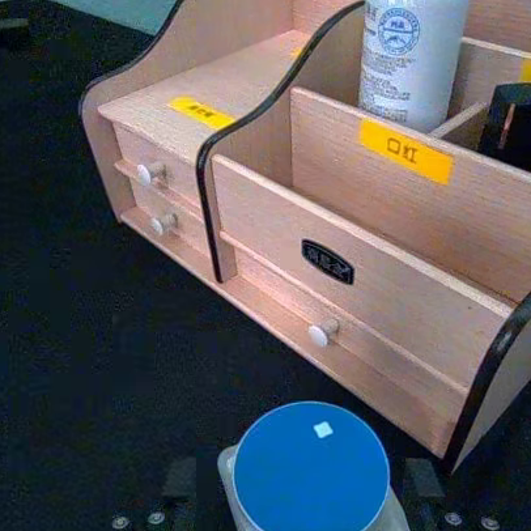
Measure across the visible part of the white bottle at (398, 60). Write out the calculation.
Actual size ≈ 4.2 cm
Edges: (362, 58), (455, 65)
Size in the image = √((455 − 362)² + (65 − 58)²) = 93 px
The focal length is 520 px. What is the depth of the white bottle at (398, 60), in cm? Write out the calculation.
Distance from the camera = focal length × actual size / size in the image = 520 × 4.2 / 93 = 23.5 cm
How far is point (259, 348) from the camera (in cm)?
28.7
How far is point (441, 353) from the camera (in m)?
0.204
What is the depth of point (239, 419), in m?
0.258
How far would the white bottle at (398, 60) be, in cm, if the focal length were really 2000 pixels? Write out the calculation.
Distance from the camera = focal length × actual size / size in the image = 2000 × 4.2 / 93 = 90.3 cm
